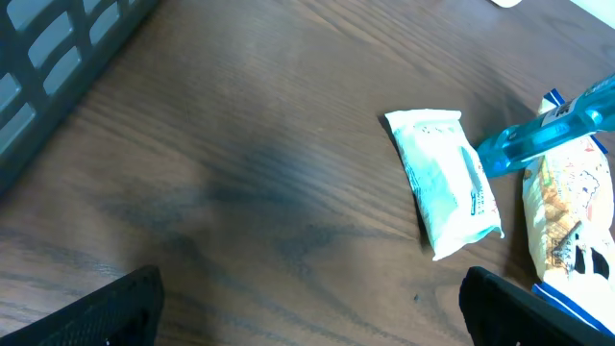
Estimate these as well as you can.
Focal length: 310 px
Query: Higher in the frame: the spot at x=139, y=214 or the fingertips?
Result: the spot at x=139, y=214
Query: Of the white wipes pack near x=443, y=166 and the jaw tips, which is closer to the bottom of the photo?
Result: the jaw tips
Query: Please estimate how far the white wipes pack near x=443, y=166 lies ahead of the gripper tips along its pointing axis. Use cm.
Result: 14.7 centimeters
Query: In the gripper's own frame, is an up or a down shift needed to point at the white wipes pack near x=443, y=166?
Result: down
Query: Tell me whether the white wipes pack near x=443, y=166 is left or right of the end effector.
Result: right
